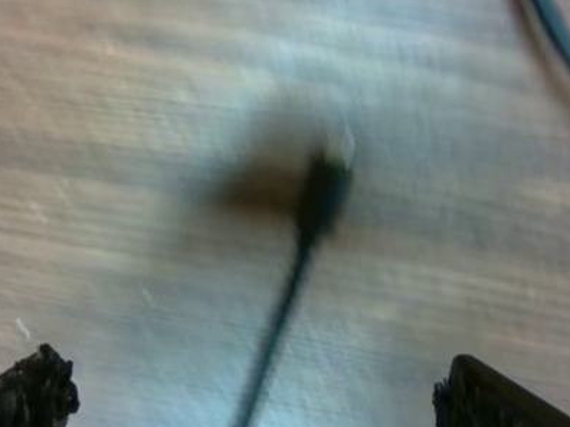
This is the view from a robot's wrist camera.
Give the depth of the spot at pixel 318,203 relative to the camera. 13.6cm
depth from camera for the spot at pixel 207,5 13.0cm
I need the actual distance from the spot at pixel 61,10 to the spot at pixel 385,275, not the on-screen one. 12.2cm
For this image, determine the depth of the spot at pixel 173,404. 14.6cm
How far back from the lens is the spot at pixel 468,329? 13.9cm
